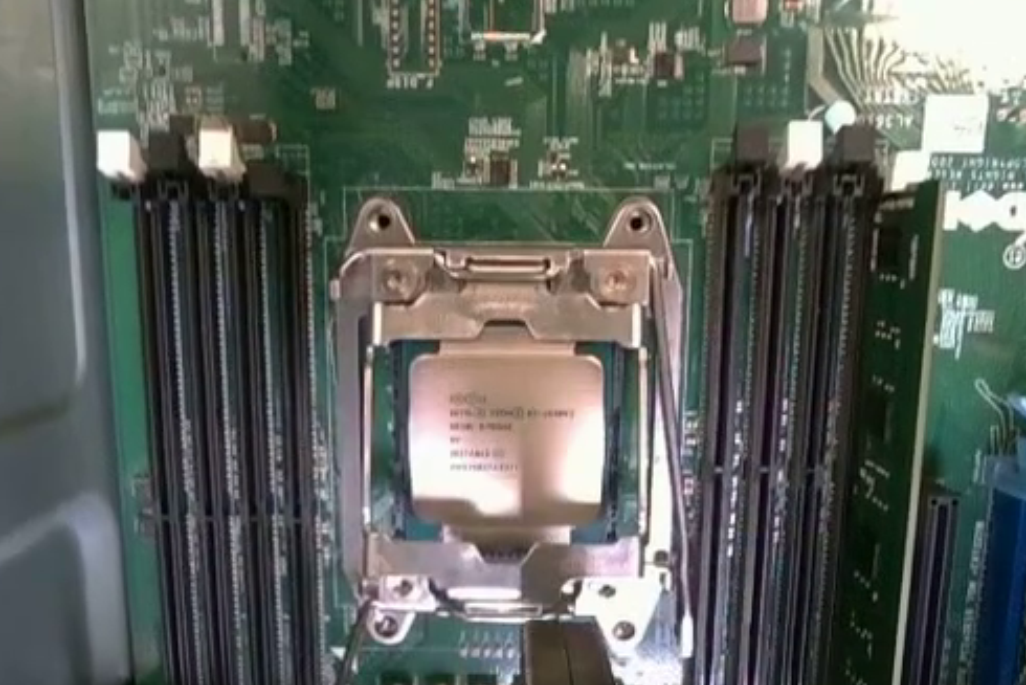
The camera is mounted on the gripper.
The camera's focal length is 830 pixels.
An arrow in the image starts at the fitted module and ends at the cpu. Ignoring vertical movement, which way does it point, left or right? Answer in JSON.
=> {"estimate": "left"}
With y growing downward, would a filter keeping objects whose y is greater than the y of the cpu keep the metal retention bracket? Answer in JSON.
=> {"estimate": "no"}
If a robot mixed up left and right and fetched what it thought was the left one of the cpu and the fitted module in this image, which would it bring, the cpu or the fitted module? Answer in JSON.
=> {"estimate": "the fitted module"}
